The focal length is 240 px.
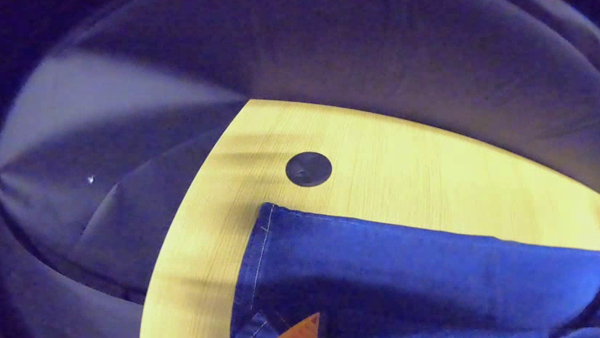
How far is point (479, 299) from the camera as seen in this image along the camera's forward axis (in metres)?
0.125

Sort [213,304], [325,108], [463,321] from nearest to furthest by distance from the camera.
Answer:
1. [463,321]
2. [213,304]
3. [325,108]

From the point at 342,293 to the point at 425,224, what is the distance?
108 millimetres

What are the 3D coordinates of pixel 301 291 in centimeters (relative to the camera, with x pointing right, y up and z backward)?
(-0.2, -10.7, -15.8)

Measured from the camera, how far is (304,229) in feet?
0.651

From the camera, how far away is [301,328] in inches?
3.72

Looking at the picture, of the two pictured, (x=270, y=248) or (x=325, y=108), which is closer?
(x=270, y=248)

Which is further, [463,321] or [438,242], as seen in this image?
[438,242]

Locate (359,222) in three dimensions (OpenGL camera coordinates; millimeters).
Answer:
(53, -53, -197)

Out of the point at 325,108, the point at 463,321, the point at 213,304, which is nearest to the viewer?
the point at 463,321

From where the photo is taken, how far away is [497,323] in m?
0.100

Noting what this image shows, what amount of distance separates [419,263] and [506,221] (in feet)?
0.441

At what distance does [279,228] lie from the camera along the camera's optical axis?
0.202 m

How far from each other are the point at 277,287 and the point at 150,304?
0.467 feet

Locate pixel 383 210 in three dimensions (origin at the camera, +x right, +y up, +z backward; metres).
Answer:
(0.079, -0.043, -0.206)

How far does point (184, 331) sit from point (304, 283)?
0.422 feet

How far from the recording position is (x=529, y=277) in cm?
12.4

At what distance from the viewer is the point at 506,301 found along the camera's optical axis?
0.375 ft

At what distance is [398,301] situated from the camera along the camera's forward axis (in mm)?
140

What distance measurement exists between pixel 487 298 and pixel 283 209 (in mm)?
216

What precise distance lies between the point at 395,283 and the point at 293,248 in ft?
0.303

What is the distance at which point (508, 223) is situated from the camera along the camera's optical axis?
17.6 centimetres
